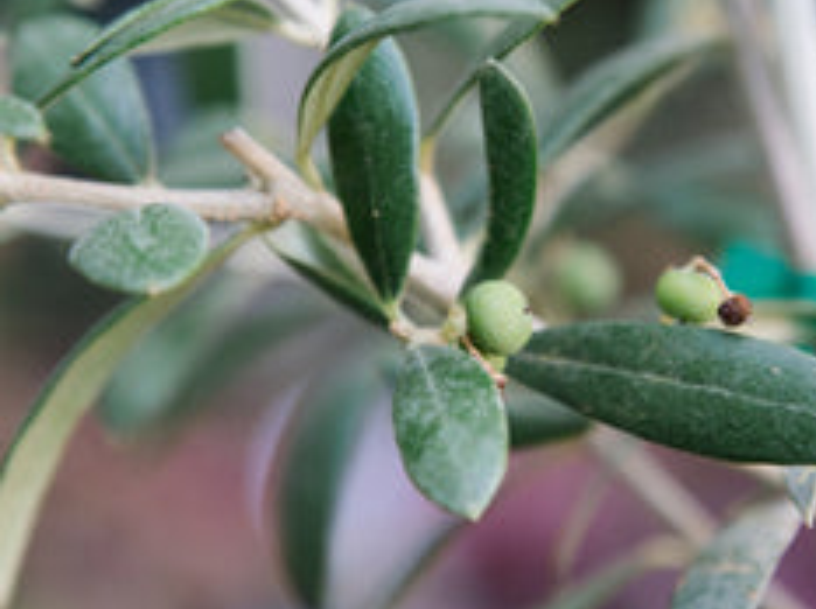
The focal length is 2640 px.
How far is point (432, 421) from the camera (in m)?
0.308
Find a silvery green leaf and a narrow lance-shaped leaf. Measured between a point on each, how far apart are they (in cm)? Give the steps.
Silvery green leaf: at (141, 250), depth ≈ 30.9 cm
Narrow lance-shaped leaf: at (712, 393), depth ≈ 31.7 cm
Gap across the image ≈ 7.0 cm
Depth gap = 31.7 - 30.9 = 0.8 cm
Straight-line distance = sqrt(gap across the image^2 + depth gap^2) = sqrt(7.0^2 + 0.8^2) = 7.0 cm
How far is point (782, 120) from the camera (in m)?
0.431
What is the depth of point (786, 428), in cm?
31.1
